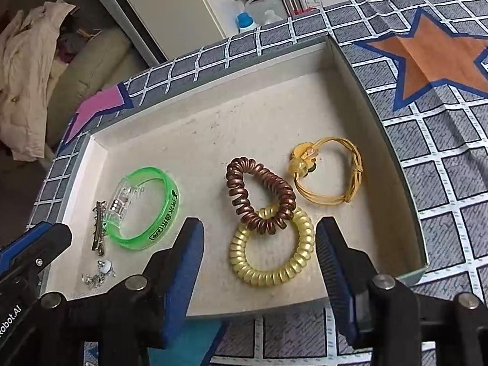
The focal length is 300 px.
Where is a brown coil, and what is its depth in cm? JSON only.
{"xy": [240, 166], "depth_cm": 20.3}
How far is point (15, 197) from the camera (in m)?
1.21
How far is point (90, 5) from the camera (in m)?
0.98
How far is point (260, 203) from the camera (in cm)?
20.7
